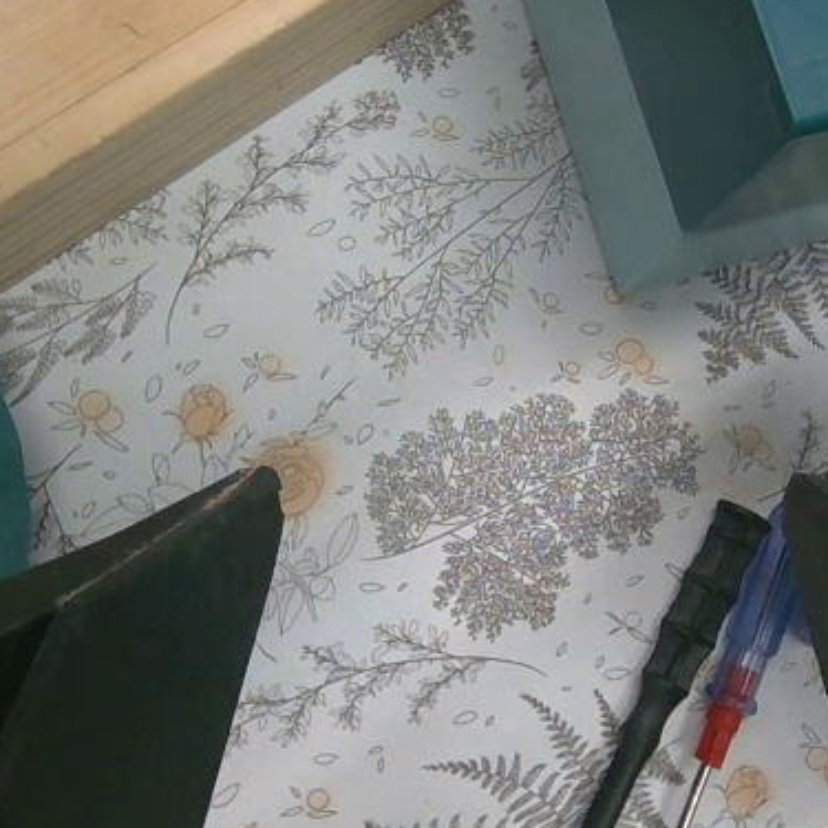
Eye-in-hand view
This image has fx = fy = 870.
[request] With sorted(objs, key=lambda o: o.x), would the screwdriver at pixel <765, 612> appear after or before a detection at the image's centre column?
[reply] after
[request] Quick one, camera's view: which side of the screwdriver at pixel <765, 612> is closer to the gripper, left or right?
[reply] left
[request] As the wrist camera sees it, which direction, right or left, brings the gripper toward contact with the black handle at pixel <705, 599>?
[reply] right
